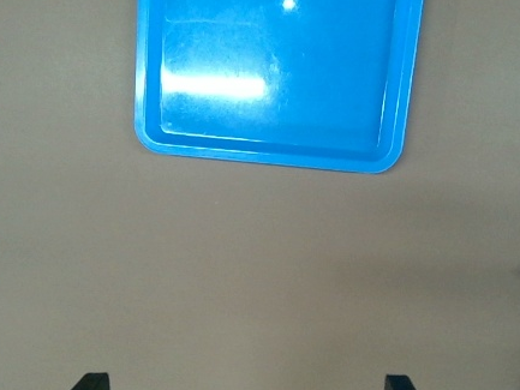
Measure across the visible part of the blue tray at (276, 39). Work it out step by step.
Actual span ~ 33.5 cm
Opposite edges: (137, 37), (415, 58)
Span in pixels = sqrt((415 - 137)**2 + (58 - 37)**2) = 279 px
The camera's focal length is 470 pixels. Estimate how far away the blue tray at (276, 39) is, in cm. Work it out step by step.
Distance = focal length * actual span / span in pixels = 470 * 33.5 / 279 = 56.4 cm
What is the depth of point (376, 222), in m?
0.61
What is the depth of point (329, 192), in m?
0.61
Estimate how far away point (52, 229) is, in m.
0.64
